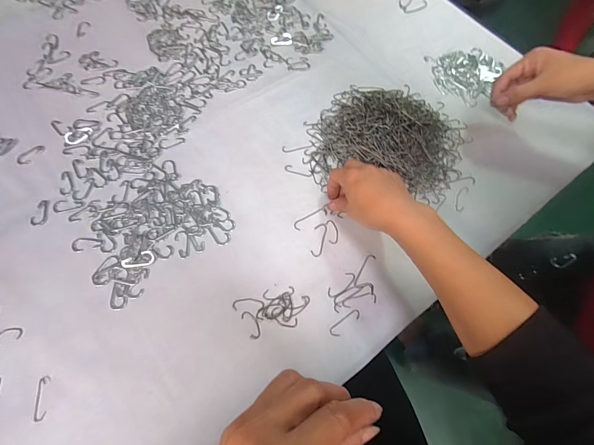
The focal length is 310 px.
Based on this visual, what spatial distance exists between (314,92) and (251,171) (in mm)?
172

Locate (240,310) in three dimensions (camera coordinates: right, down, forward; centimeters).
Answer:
(-6.5, 10.2, 35.9)

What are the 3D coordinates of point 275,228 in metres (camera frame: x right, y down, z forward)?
(-0.027, 0.008, 0.399)

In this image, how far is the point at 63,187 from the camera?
411mm

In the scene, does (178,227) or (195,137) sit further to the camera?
(195,137)

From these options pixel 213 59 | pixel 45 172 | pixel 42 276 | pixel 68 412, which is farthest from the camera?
pixel 213 59

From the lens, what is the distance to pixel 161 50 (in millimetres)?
510

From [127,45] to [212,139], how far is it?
0.789 feet

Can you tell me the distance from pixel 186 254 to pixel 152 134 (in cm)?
19.2

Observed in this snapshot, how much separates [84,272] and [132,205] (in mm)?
96

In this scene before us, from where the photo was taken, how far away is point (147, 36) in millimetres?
520

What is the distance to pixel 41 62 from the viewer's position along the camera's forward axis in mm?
494

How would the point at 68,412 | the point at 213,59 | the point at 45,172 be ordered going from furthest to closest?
the point at 213,59 → the point at 45,172 → the point at 68,412

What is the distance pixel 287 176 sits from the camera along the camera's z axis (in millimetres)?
431

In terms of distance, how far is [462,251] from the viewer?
0.28 m

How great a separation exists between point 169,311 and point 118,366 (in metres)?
0.07

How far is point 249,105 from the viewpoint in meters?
0.48

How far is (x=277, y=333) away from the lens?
0.35 m

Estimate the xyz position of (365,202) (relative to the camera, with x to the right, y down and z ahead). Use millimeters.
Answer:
(72, -21, 325)

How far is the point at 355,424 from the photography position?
0.562ft

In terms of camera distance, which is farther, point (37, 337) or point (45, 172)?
point (45, 172)

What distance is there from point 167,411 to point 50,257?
231mm
